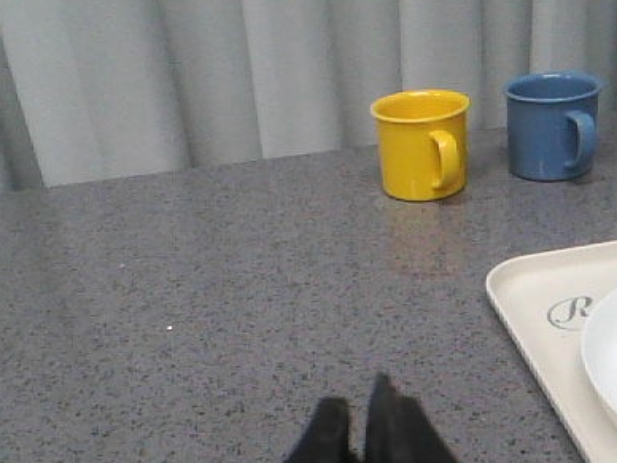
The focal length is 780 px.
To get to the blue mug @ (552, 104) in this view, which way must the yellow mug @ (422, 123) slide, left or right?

right

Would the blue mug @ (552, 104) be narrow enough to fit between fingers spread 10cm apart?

Yes

